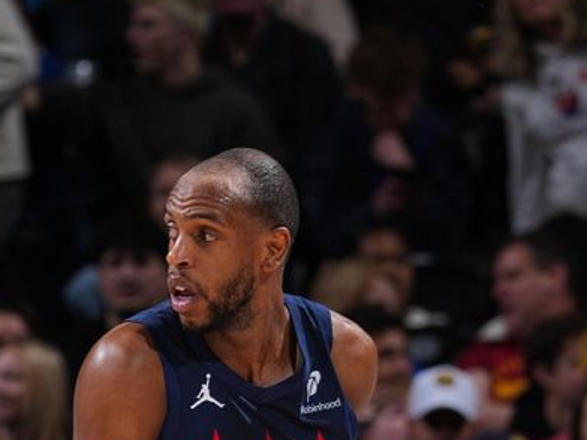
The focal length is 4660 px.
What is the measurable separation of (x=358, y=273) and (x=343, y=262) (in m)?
0.37

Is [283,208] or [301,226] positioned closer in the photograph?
[283,208]

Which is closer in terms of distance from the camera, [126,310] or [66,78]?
[126,310]

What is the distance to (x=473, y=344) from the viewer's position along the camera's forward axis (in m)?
21.1

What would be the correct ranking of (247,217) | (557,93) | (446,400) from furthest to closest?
(557,93), (446,400), (247,217)

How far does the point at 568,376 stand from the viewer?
19.6 metres

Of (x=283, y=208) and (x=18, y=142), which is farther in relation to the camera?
(x=18, y=142)

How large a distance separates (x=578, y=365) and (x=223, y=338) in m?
9.20

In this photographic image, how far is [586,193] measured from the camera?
910 inches

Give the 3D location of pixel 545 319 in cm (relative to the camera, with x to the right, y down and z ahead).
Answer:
(110, 44, 2039)

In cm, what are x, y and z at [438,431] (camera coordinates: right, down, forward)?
(60, 88, 1934)

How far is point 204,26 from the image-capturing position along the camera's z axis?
2270cm

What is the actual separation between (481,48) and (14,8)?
122 inches

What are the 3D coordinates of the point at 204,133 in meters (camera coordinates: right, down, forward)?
(-0.42, -0.41, 22.19)

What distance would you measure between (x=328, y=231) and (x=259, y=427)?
12.0m

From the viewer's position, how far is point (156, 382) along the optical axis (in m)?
10.2

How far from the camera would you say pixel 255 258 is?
33.5ft

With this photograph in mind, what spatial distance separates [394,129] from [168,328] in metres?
12.4

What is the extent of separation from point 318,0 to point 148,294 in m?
4.40

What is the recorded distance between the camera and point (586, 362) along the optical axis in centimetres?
1953

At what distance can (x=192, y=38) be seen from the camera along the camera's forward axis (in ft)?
73.8

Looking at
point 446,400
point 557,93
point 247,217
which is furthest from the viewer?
point 557,93

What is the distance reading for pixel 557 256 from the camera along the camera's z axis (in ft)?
69.1
